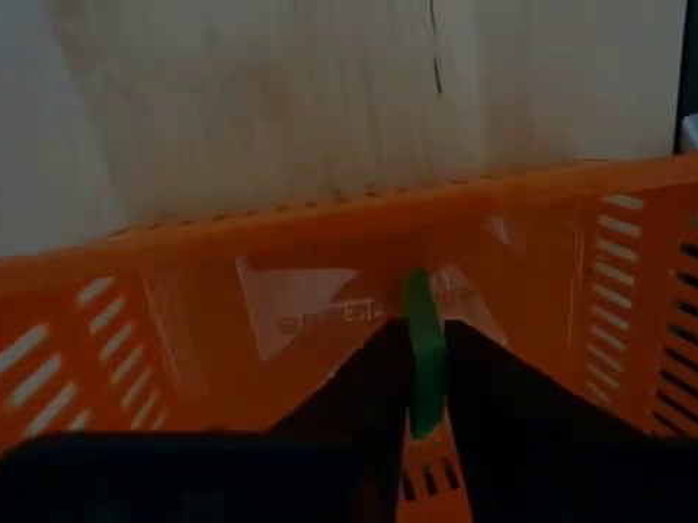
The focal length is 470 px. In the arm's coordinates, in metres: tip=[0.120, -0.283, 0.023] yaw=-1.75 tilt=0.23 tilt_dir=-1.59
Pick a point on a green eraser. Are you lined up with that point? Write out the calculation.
Green eraser: pixel (422, 349)
Spot straight below the gripper: (401, 300)
Gap right in the image: about -0.007 m (measured parallel to the ground, though from here the point appears right of the landing spot)
Gap up in the image: about 0.007 m (measured parallel to the ground, though from here the point appears below the landing spot)
Image right, in the arm's axes = (cos(yaw), sin(yaw)) = (cos(-1.75), sin(-1.75)) = (-0.178, -0.984)
Image up, in the arm's axes = (-sin(yaw), cos(yaw)) = (0.984, -0.178)
Move = gap right * image right + gap up * image up = -0.007 * (-0.178, -0.984) + 0.007 * (0.984, -0.178) = (0.008, 0.006) m
Goal = tip + move = (0.120, -0.283) + (0.008, 0.006) = (0.128, -0.277) m
Length of the move = sqrt(0.008^2 + 0.006^2) = 0.010 m
Lined up (within 0.02 m)? 0.010 < 0.02, so yes
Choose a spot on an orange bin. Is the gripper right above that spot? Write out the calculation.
Orange bin: pixel (620, 249)
Spot straight below the gripper: (401, 300)
Gap right in the image: about 0.055 m
Gap up in the image: about 0.017 m
Image right, in the arm's axes = (cos(yaw), sin(yaw)) = (cos(-1.75), sin(-1.75)) = (-0.178, -0.984)
Image up, in the arm's axes = (-sin(yaw), cos(yaw)) = (0.984, -0.178)
Move = gap right * image right + gap up * image up = 0.055 * (-0.178, -0.984) + 0.017 * (0.984, -0.178) = (0.007, -0.057) m
Goal = tip + move = (0.120, -0.283) + (0.007, -0.057) = (0.127, -0.340) m
Length of the move = sqrt(0.007^2 + (-0.057)^2) = 0.057 m
Lined up (within 0.02 m)? 0.057 >= 0.02, so no
